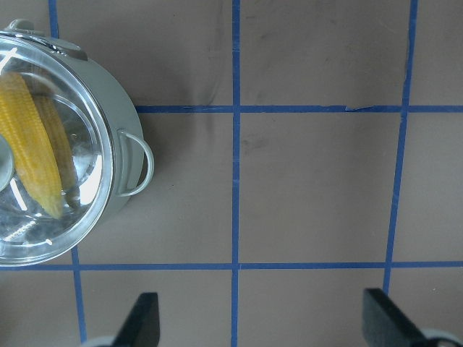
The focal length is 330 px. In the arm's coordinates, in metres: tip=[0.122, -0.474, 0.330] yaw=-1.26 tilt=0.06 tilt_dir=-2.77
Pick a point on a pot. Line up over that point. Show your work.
Pot: at (123, 123)
Going straight down, the gripper lands at: (241, 178)
Gap right in the image ≈ -0.134 m
Gap up in the image ≈ 0.083 m
Image right, in the arm's axes = (cos(yaw), sin(yaw)) = (cos(-1.26), sin(-1.26)) = (0.306, -0.952)
Image up, in the arm's axes = (-sin(yaw), cos(yaw)) = (0.952, 0.306)
Move = gap right × image right + gap up × image up = -0.134 × (0.306, -0.952) + 0.083 × (0.952, 0.306) = (0.038, 0.153) m
Goal = tip + move = (0.122, -0.474) + (0.038, 0.153) = (0.160, -0.321) m
Distance to move = √(0.038² + 0.153²) = 0.158 m
Already lined up (within 0.02 m)? 0.158 ≥ 0.02, so no
